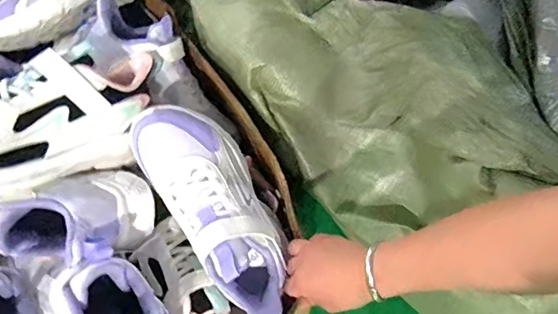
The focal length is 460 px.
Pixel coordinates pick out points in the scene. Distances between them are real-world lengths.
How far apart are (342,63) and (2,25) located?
397 mm

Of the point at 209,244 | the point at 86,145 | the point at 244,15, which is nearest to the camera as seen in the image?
the point at 209,244

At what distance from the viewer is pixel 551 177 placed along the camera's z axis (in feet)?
1.455

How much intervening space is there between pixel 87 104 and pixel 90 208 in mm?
109

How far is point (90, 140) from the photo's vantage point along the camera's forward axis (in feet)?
1.615

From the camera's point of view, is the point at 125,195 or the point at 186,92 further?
the point at 186,92

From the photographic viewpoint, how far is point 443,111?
1.638 ft

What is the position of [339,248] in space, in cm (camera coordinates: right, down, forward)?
(6.0, 9.1, 45.1)

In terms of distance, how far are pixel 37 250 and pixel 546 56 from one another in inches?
23.08

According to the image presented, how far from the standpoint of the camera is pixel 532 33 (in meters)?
0.511

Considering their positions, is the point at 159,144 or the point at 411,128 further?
the point at 411,128

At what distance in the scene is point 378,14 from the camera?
56.8 centimetres

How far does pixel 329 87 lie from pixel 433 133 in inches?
6.11

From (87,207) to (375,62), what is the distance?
36.9 cm

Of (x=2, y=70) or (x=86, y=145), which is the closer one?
(x=86, y=145)

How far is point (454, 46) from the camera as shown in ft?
1.608

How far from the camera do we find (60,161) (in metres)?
0.475

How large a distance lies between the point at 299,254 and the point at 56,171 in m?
0.256

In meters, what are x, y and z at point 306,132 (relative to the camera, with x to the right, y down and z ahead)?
(0.039, -0.033, 0.627)

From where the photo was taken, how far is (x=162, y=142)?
468mm

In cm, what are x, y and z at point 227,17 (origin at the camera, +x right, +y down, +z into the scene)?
(-6.5, -17.9, 58.8)

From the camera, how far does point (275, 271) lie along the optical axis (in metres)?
0.467

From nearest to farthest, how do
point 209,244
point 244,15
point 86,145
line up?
point 209,244
point 86,145
point 244,15
